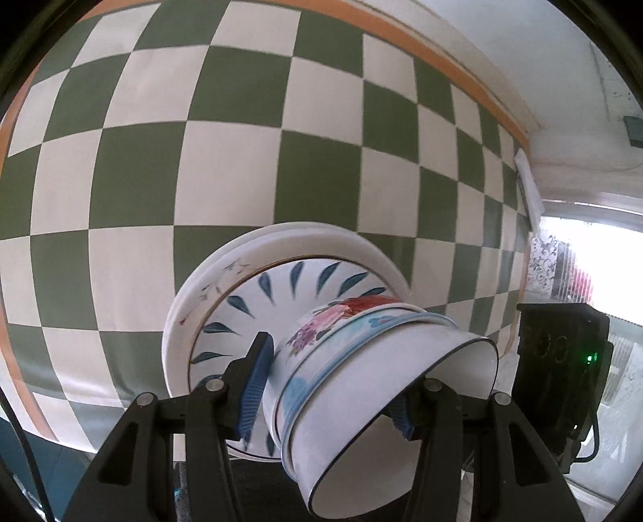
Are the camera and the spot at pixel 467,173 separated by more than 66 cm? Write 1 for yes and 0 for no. 0
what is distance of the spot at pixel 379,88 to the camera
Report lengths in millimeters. about 207 mm
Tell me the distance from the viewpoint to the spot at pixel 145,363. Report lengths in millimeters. about 159 mm
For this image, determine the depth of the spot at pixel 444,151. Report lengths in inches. about 10.1 in
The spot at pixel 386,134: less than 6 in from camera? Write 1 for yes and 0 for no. 0
